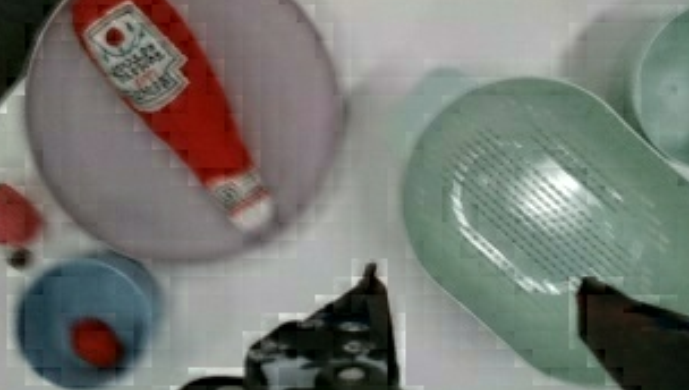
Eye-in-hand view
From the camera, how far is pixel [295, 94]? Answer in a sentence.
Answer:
The depth is 0.569 meters.
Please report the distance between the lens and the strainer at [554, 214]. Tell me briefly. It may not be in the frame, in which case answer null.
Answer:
Depth: 0.572 meters.
